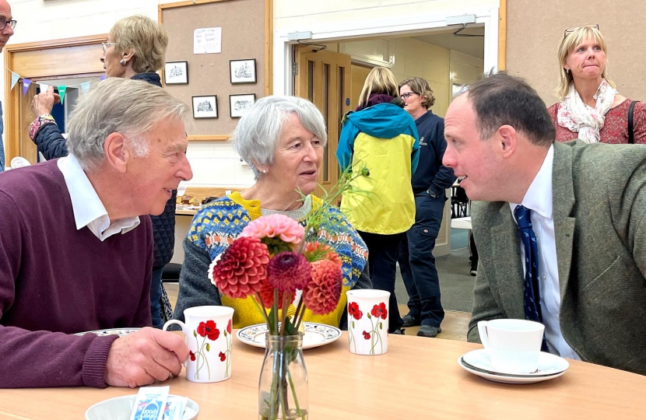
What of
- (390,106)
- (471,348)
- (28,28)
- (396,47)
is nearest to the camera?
(471,348)

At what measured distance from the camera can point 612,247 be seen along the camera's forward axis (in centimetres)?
154

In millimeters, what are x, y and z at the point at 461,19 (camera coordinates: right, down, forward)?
(1022, -1413, 4812)

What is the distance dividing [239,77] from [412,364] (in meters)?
4.82

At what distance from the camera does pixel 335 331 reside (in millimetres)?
1503

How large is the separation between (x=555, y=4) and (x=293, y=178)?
10.7ft

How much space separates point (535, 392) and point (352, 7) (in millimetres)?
4569

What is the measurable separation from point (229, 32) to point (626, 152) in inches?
187

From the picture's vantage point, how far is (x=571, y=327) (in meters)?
1.61

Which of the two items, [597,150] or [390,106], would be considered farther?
[390,106]

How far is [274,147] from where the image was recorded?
2.04m

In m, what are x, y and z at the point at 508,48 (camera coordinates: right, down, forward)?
(1.34, -1.16, 4.68)

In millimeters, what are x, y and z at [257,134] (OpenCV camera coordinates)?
(-208, -240, 2059)

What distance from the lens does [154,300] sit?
2596mm

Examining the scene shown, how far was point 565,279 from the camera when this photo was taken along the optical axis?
157cm

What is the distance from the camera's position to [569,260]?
156 centimetres

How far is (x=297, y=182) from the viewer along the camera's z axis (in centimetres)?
207

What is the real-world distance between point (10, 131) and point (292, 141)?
6.18 m

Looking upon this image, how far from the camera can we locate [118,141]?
1.53m

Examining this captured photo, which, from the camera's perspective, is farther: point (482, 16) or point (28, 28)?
point (28, 28)

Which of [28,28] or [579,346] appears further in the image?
[28,28]

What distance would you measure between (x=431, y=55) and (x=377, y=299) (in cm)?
896

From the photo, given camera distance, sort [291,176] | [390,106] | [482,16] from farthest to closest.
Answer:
[482,16] → [390,106] → [291,176]
